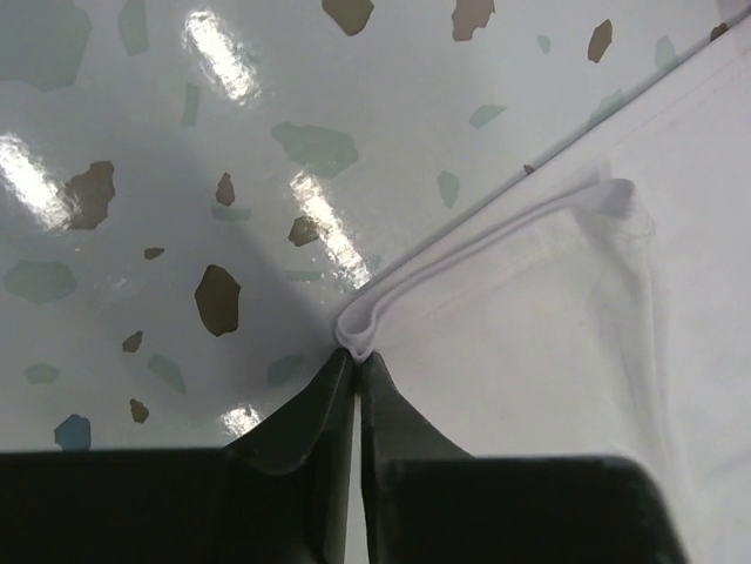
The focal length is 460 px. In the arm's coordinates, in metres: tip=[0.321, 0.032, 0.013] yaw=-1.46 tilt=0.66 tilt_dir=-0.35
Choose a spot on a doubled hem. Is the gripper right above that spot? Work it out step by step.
Doubled hem: at (387, 308)
Spot straight below the gripper: (353, 356)
Error right in the picture ≈ 0.011 m
Error up in the picture ≈ 0.016 m
Picture right, in the arm's axes = (cos(yaw), sin(yaw)) = (cos(-1.46), sin(-1.46)) = (0.111, -0.994)
Picture up, in the arm's axes = (-sin(yaw), cos(yaw)) = (0.994, 0.111)
Move = error right * picture right + error up * picture up = 0.011 * (0.111, -0.994) + 0.016 * (0.994, 0.111) = (0.017, -0.009) m
Goal = tip + move = (0.321, 0.032) + (0.017, -0.009) = (0.338, 0.023) m
Length of the move = sqrt(0.017^2 + (-0.009)^2) = 0.019 m
Lined up (within 0.02 m)? 0.019 < 0.02, so yes
